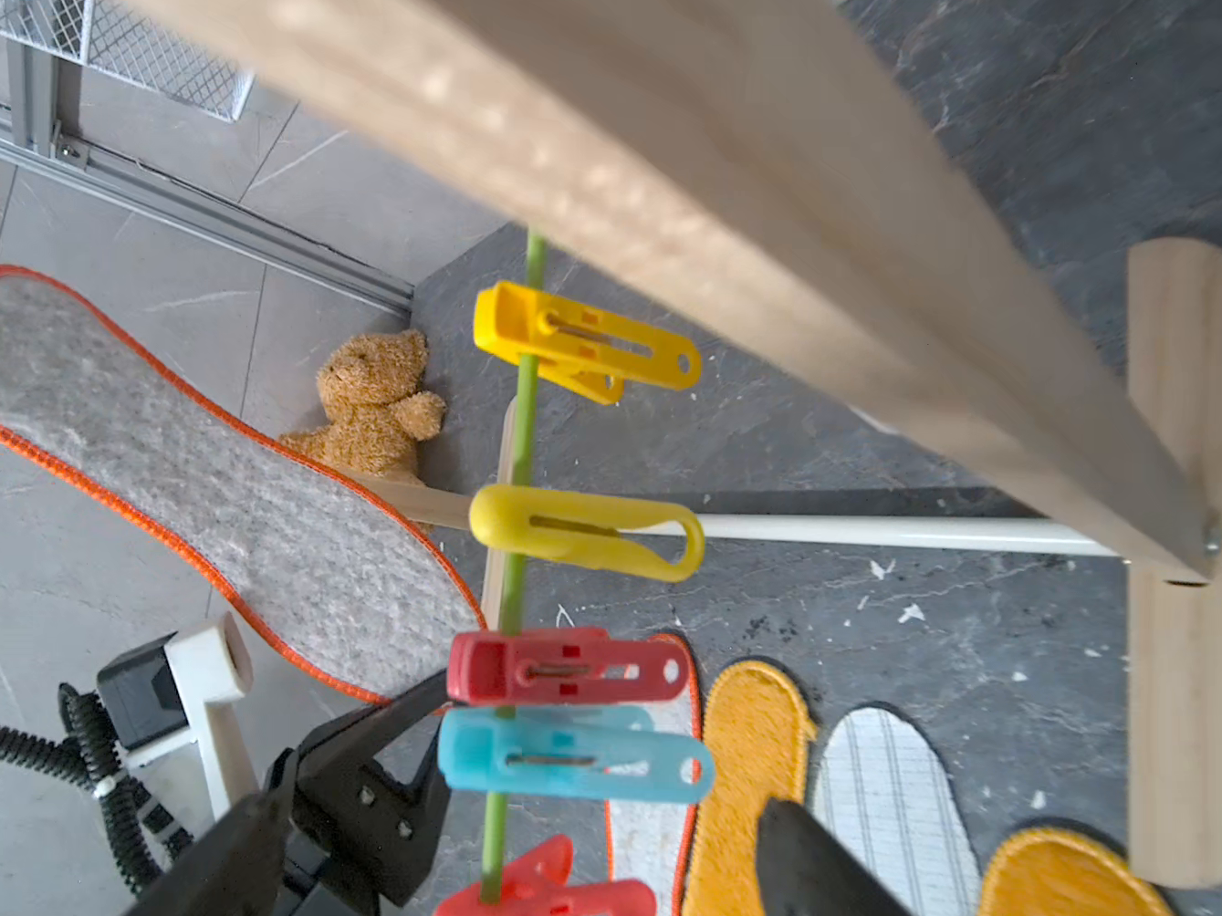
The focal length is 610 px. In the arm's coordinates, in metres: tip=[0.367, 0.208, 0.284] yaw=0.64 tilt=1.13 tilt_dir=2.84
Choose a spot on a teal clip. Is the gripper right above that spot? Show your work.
Teal clip: pixel (549, 751)
Spot straight below the gripper: (1032, 767)
Offset right in the image ≈ -0.022 m
Offset up in the image ≈ 0.009 m
Image right, in the arm's axes = (cos(yaw), sin(yaw)) = (cos(0.64), sin(0.64)) = (0.802, 0.597)
Image up, in the arm's axes = (-sin(yaw), cos(yaw)) = (-0.597, 0.802)
Move = offset right * image right + offset up * image up = -0.022 * (0.802, 0.597) + 0.009 * (-0.597, 0.802) = (-0.023, -0.006) m
Goal = tip + move = (0.367, 0.208) + (-0.023, -0.006) = (0.344, 0.202) m
Distance to move = sqrt((-0.023)^2 + (-0.006)^2) = 0.024 m
Lined up (within 0.02 m)? 0.024 >= 0.02, so no
